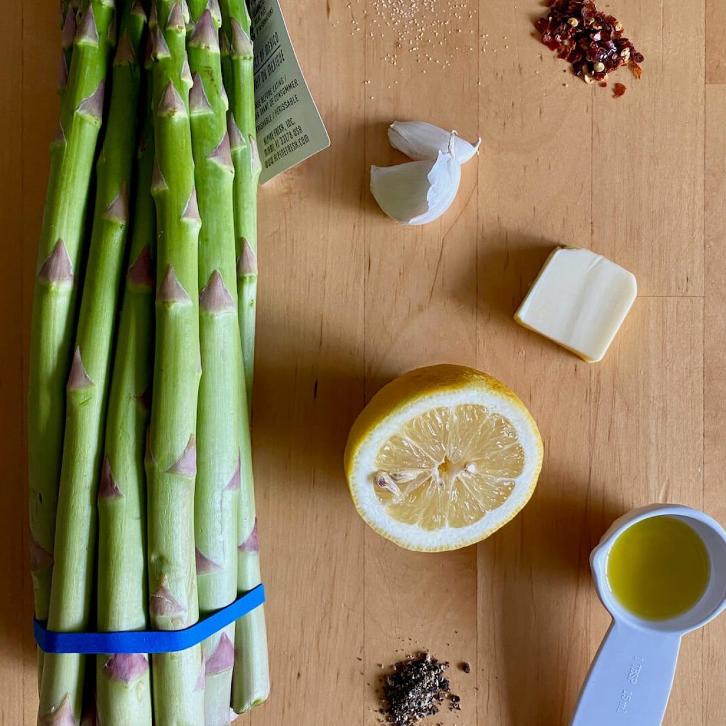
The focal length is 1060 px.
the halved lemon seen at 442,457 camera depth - 32.0 centimeters
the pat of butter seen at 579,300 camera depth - 33.9 centimeters
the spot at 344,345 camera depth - 34.7 centimeters
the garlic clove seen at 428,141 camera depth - 33.9 centimeters
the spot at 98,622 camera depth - 29.9 centimeters
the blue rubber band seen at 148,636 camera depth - 29.7 centimeters
